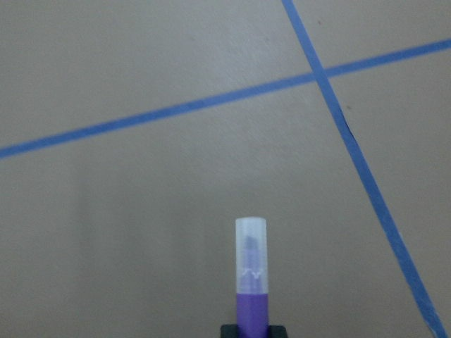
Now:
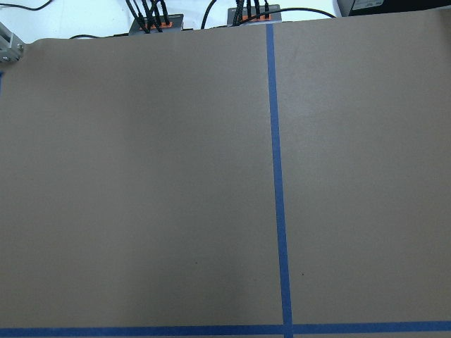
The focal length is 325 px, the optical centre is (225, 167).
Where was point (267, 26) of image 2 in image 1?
out of view
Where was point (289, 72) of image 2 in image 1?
out of view
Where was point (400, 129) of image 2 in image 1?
out of view
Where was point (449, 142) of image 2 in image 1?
out of view
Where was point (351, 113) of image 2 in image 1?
out of view
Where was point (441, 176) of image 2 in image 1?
out of view
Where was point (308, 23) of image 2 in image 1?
out of view
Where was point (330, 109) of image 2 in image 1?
out of view
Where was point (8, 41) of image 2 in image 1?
out of view
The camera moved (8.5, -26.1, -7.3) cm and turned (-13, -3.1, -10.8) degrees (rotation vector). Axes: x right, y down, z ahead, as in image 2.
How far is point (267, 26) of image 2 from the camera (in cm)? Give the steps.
Same point in image 1: out of view, so can't triangulate
Estimated depth ≈ 46.7 cm
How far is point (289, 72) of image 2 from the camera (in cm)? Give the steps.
Same point in image 1: out of view, so can't triangulate
Estimated depth ≈ 44.4 cm
